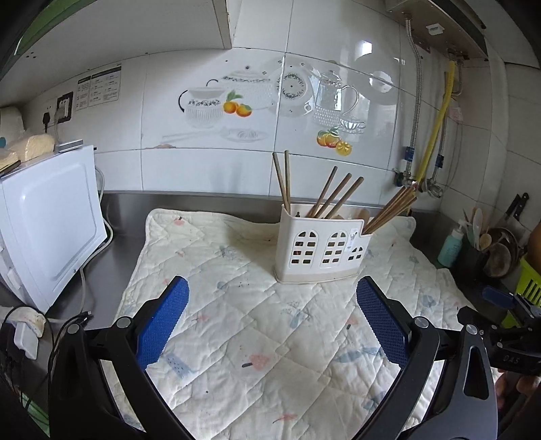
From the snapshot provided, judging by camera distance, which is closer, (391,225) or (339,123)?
(339,123)

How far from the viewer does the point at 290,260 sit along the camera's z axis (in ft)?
1.239

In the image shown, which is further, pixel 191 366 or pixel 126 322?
pixel 191 366

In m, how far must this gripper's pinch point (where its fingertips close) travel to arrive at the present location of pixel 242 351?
0.194

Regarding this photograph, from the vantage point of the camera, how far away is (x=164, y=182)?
46.4 centimetres

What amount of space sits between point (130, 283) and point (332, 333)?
1.238 feet

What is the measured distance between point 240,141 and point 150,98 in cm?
25.3

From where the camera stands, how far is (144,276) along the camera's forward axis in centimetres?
34.4

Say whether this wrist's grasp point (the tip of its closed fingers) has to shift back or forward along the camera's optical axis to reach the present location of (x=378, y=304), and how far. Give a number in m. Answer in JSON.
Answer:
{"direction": "back", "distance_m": 0.046}

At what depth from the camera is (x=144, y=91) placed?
1.172ft

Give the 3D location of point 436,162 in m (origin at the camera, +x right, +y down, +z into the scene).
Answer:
(0.521, -0.179, 0.495)

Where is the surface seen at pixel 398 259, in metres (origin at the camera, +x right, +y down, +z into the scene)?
(0.354, 0.115, 0.506)

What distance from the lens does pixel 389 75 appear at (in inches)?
16.03

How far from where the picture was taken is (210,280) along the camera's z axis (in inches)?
14.72

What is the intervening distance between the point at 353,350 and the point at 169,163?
0.537 m

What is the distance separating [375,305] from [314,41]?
0.546 meters

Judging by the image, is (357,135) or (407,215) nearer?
(357,135)

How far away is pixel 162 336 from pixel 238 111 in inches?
17.96

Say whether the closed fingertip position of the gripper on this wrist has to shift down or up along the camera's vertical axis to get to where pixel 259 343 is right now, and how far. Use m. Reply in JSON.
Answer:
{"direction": "down", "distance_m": 0.146}

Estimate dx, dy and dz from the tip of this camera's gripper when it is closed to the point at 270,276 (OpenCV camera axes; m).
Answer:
(-0.004, 0.081, 0.279)

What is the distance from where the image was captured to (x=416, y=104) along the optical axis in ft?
1.331

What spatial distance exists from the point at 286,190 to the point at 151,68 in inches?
17.24

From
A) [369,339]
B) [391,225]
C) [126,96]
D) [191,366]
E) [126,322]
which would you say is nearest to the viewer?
[126,322]

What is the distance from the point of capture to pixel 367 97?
434 millimetres

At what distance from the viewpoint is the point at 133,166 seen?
1.416 ft

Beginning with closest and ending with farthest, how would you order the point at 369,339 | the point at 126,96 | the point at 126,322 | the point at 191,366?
the point at 126,322
the point at 191,366
the point at 369,339
the point at 126,96

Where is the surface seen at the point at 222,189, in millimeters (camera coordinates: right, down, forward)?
(-122, -73, 495)
